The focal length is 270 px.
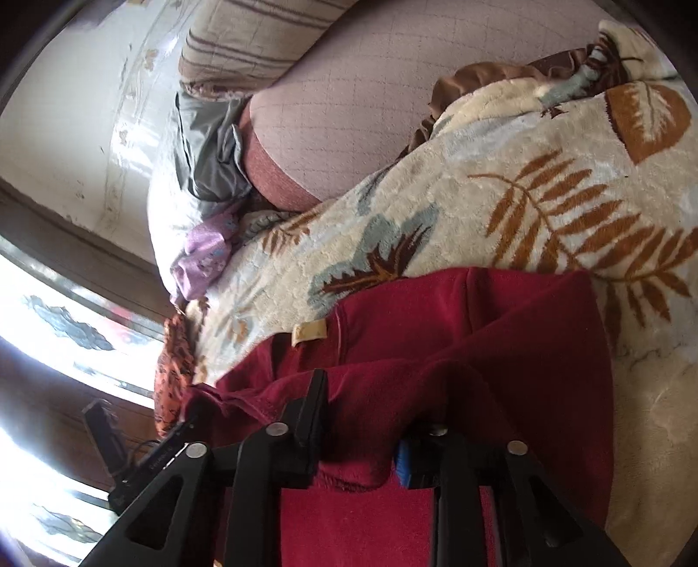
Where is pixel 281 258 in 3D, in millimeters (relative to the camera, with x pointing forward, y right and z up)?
(367, -98, 73)

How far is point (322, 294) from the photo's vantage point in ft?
0.88

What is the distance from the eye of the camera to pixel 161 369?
51.6cm

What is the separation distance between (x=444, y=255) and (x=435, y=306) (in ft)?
0.14

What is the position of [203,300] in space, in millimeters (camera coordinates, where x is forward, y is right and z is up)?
(543, -331, 22)

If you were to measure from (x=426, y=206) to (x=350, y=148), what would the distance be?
161 mm

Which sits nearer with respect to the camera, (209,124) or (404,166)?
(404,166)

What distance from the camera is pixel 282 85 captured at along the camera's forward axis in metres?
0.26

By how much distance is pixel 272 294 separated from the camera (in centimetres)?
35.0

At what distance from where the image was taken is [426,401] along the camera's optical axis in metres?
0.09

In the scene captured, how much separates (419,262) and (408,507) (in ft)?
0.53

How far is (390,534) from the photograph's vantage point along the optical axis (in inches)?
4.21

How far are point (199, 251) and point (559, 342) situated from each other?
1.733 ft

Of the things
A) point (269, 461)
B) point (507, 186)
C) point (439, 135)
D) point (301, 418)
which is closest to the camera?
point (269, 461)

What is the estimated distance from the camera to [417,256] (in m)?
0.20

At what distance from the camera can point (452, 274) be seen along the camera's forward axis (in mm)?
156

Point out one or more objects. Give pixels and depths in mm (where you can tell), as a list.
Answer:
- tan label (309, 331): 239 mm
- dark red fleece garment (480, 349): 111 mm
- bright window (65, 327)

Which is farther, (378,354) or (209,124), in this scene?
(209,124)
